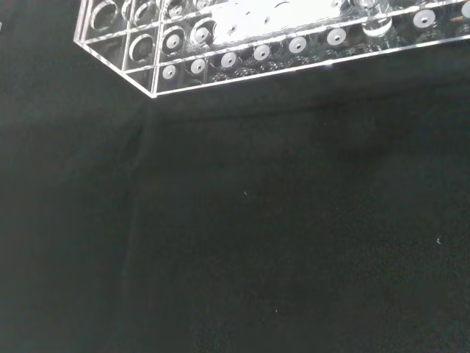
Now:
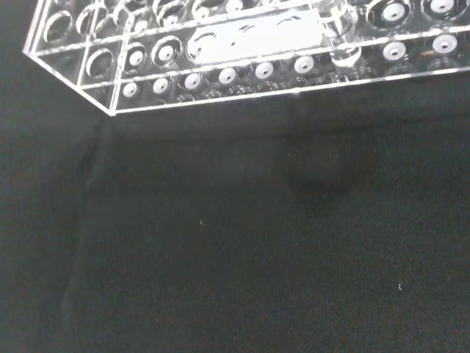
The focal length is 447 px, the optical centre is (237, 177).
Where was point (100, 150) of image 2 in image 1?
[144, 131]
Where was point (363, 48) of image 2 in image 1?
[393, 17]
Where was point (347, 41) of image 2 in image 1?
[380, 11]
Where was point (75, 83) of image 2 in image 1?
[120, 68]
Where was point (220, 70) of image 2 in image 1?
[255, 47]
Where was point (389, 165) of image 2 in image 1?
[424, 129]
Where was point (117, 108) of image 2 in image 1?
[158, 90]
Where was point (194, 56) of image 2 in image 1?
[228, 36]
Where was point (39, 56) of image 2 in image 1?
[88, 44]
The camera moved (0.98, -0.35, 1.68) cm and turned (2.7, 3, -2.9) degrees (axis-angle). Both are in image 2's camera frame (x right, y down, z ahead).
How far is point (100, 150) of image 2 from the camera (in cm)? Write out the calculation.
Match in image 1: (144, 131)
Lens distortion: small
Without the rotation = (144, 131) rotated by (-2.7, -3, 2.9) degrees = (122, 146)
Parallax in x = 122 - 100 = 22 px
Pixels from centre = 122 - 237 = -115 px
Depth = (focal length * move right - pixels from centre * move ahead) / parallax = (447 * 0.98 - (-115) * 1.68) / 22 = (438.06 - (-193.2)) / 22 = 631.26 / 22 = 28.7 cm
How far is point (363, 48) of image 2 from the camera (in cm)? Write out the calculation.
Match in image 1: (393, 17)
Lens distortion: small
Without the rotation = (393, 17) rotated by (-2.7, -3, 2.9) degrees = (372, 50)
Parallax in x = 372 - 363 = 9 px, too small to triangulate
Estimated depth ≈ 24.6 cm
